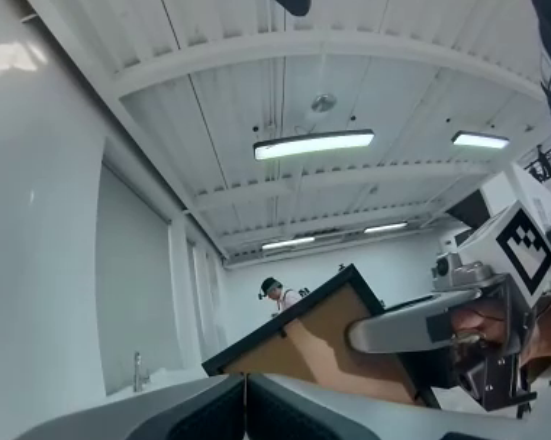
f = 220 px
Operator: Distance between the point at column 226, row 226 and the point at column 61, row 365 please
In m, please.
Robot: Close to 3.52 m.
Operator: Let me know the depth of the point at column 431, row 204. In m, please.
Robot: 4.85 m, roughly.
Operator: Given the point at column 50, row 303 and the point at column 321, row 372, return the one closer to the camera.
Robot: That's the point at column 321, row 372.
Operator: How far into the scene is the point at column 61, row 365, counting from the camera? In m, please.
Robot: I'd estimate 0.52 m.
